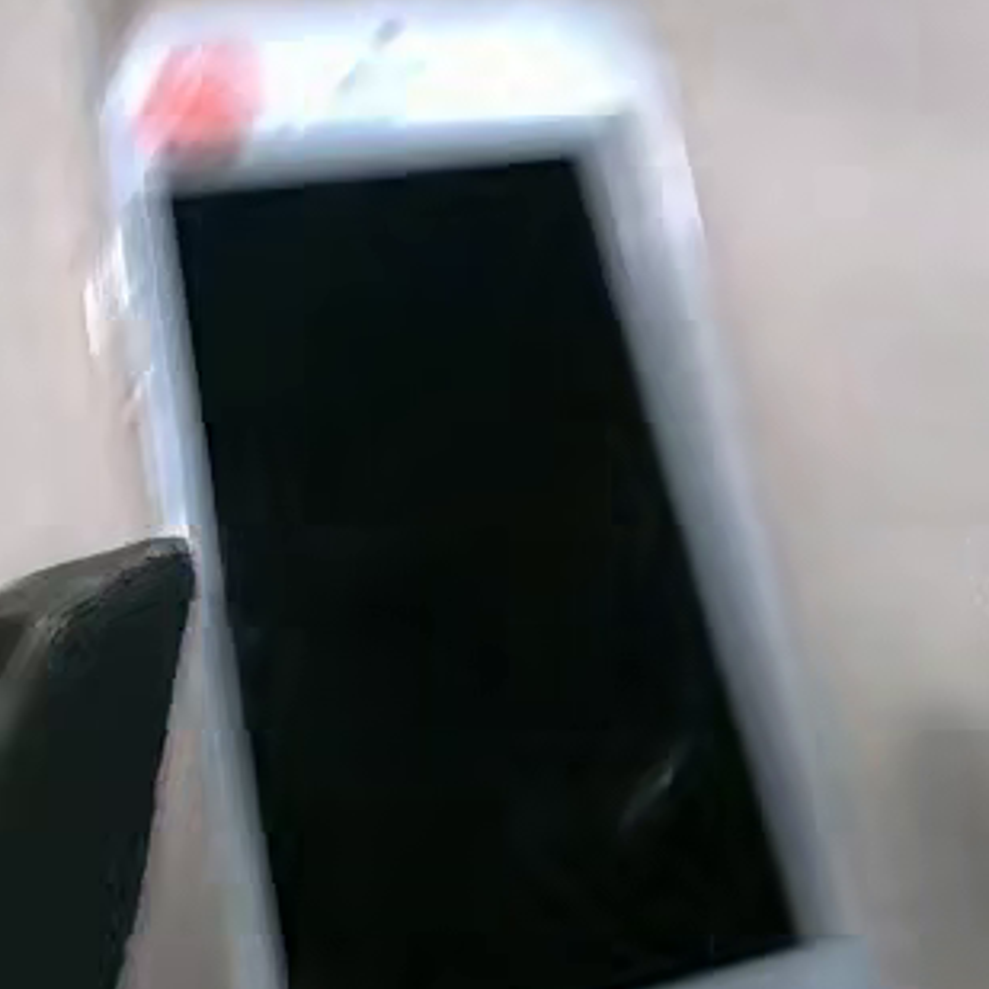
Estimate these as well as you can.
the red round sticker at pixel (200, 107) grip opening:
0.012 m
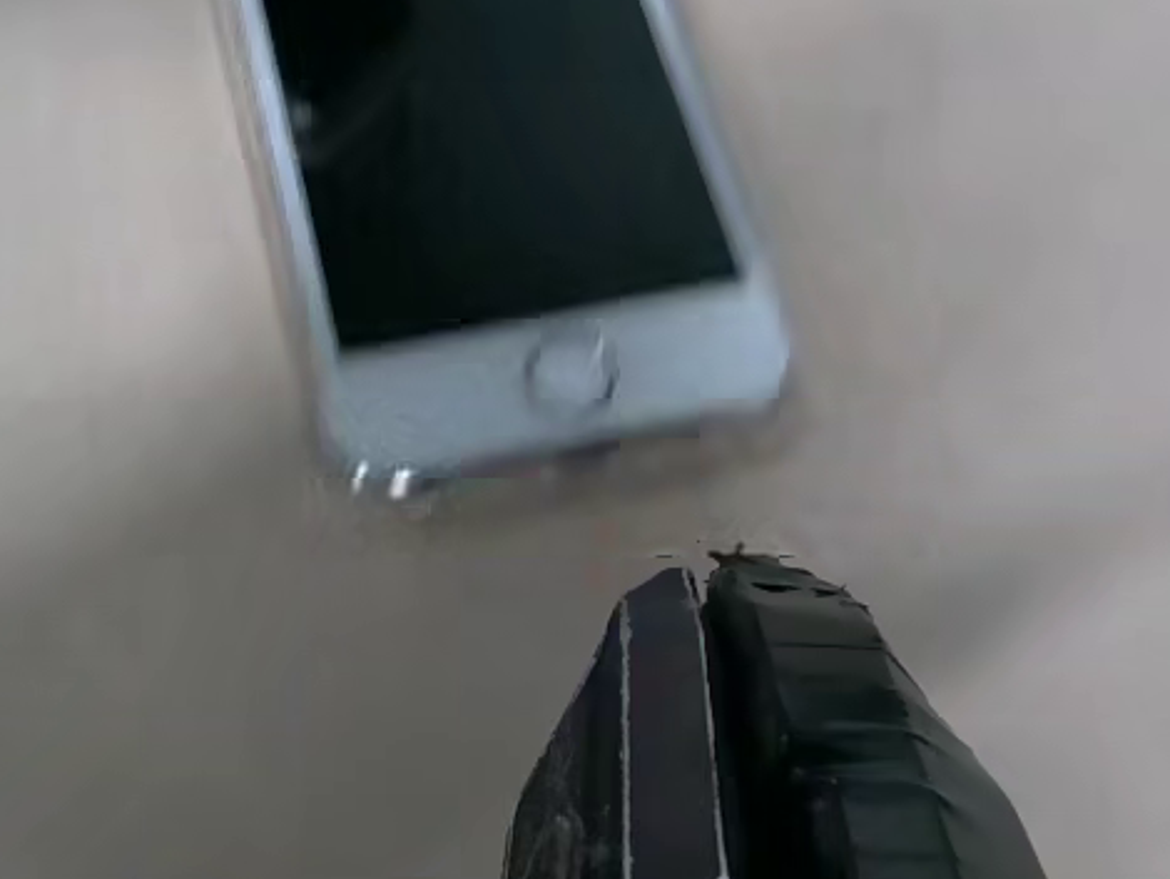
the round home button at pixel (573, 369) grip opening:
0.011 m
